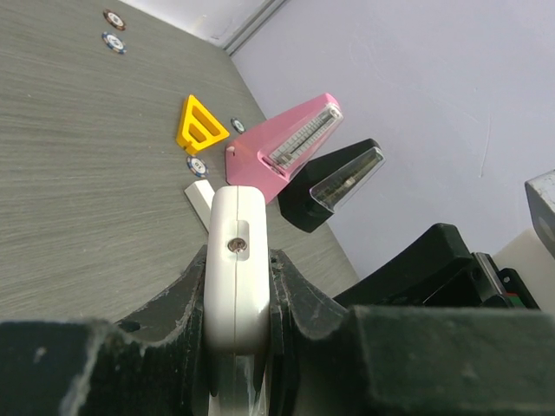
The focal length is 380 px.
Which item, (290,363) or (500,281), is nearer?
(290,363)

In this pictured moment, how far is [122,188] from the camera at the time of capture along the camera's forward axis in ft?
1.372

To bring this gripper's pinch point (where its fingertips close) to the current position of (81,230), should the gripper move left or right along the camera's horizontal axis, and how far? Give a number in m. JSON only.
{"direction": "left", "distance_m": 0.175}

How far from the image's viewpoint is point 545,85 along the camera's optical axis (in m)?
0.700

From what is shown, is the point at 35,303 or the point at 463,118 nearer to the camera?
the point at 35,303

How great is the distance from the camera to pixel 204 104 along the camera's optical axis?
69.0 centimetres

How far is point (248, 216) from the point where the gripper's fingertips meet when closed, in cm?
4.3

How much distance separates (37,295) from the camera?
285mm

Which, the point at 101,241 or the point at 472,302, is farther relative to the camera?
the point at 101,241

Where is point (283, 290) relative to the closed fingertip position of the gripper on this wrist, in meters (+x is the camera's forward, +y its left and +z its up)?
(-0.049, -0.015, -0.003)

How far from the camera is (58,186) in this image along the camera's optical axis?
35.1 cm

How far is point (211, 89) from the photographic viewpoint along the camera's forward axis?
2.461 ft

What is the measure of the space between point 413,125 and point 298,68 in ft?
0.987

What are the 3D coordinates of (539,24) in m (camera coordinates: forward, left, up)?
(0.698, -0.467, 0.328)

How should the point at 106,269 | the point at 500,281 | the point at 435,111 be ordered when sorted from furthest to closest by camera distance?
the point at 435,111
the point at 106,269
the point at 500,281

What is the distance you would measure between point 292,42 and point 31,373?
970 mm

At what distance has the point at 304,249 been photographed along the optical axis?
2.301 ft

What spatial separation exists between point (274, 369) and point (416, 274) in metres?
0.113

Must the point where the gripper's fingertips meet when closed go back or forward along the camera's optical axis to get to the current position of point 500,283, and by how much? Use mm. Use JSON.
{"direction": "forward", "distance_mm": 25}

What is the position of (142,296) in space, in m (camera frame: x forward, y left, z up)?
(0.363, 0.134, -0.088)

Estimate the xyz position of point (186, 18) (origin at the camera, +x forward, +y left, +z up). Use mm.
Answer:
(808, 202, 417)

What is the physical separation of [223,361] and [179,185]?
433 millimetres

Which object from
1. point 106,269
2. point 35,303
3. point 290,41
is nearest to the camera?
point 35,303

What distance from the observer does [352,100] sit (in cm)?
85.3

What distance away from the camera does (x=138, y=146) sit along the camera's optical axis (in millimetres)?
479

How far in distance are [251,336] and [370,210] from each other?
789 mm
